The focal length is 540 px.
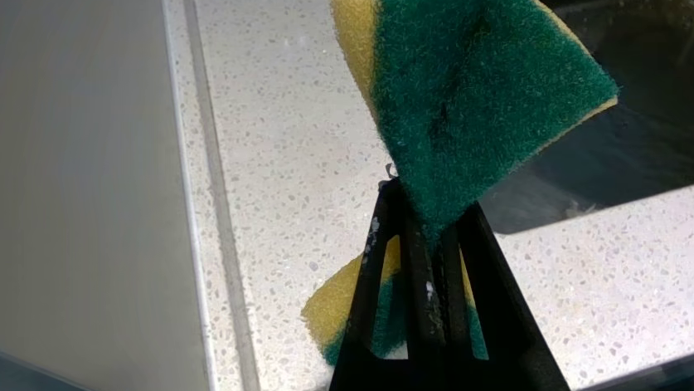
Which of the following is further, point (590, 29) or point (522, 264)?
point (590, 29)

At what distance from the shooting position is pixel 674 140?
624 millimetres

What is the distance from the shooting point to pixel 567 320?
32.3 cm

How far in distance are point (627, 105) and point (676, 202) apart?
0.349 metres

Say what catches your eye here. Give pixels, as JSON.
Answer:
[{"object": "sponge", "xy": [475, 75]}]

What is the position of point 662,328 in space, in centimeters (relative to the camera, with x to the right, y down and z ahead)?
(19.5, 8.2, 31.7)

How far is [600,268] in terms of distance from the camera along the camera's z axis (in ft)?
1.114

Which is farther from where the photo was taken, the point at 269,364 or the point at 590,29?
the point at 590,29

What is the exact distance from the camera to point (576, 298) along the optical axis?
0.330m

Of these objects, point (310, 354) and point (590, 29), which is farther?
point (590, 29)

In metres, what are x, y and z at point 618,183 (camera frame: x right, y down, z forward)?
(0.306, -0.014, 0.590)

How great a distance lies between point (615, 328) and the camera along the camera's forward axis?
1.046 feet

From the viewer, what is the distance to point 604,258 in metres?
0.344

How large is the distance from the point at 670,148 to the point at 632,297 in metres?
0.373

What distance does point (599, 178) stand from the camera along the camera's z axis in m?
0.594

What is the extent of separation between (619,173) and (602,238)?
0.951 feet

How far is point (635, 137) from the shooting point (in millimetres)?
631
